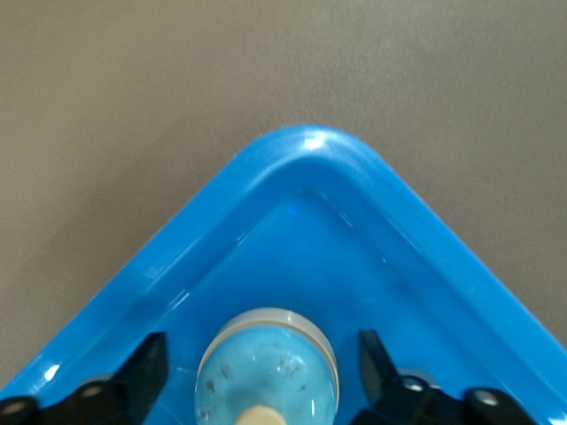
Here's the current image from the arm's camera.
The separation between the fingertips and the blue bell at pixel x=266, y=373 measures 1.4 in.
